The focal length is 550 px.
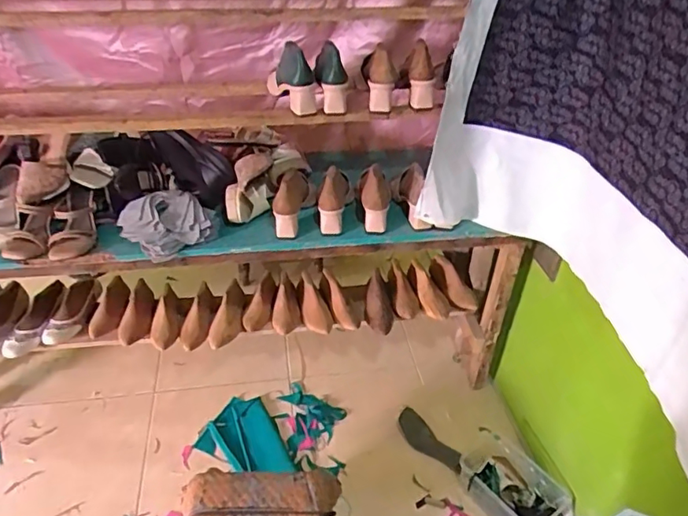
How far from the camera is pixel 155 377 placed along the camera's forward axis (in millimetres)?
1643

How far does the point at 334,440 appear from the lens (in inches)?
60.17

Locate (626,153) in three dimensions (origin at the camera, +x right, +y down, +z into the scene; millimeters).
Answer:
(528, -194, 1017)

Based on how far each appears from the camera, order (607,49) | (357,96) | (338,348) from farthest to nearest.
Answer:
1. (338,348)
2. (357,96)
3. (607,49)

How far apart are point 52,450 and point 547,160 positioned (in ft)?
4.91

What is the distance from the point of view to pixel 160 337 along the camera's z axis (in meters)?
1.51

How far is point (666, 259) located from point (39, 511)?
150.1 centimetres

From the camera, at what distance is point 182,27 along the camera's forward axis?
49.24 inches

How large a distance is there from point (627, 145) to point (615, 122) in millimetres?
57

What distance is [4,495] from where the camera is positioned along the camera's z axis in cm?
137.3

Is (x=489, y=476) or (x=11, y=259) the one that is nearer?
(x=11, y=259)

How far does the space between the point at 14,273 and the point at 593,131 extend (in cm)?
124.4

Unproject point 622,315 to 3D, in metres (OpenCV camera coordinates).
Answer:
(0.533, 0.111, 1.045)

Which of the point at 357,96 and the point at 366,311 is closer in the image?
the point at 357,96

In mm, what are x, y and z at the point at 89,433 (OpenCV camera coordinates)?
(-720, 498, 1543)

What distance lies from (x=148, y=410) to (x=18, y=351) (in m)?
0.38

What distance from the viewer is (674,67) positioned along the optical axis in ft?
2.91

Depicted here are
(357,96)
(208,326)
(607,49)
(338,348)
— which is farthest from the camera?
(338,348)

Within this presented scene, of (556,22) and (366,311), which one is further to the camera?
(366,311)

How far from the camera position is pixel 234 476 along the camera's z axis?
1.15 metres

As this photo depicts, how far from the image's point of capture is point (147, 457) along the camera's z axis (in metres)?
1.48

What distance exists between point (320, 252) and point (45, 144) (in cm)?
66.0

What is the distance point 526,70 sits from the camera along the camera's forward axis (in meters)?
1.16
